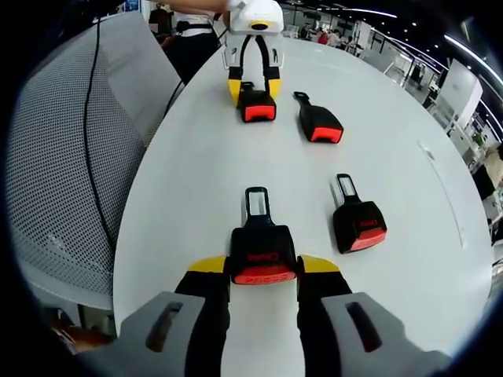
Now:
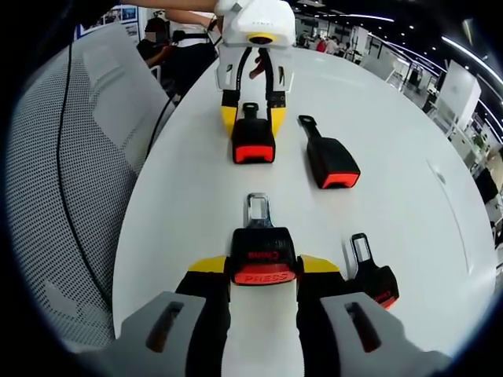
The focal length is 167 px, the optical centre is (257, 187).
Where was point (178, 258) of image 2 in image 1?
[185, 190]
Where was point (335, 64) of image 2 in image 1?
[333, 55]
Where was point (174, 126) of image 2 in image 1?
[184, 99]
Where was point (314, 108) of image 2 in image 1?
[309, 88]
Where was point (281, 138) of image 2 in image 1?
[278, 107]
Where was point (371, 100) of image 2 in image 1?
[364, 86]
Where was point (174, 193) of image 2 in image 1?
[186, 144]
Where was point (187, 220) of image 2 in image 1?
[196, 162]
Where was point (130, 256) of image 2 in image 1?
[141, 194]
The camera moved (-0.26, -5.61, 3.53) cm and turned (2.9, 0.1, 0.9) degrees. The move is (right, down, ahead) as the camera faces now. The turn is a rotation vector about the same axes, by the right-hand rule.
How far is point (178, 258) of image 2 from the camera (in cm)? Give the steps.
Same point in image 1: (185, 190)
Lens distortion: too large to triangulate
Depth ≈ 14.0 cm
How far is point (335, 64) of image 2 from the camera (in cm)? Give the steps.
Same point in image 1: (333, 55)
Lens distortion: too large to triangulate
Depth ≈ 68.9 cm
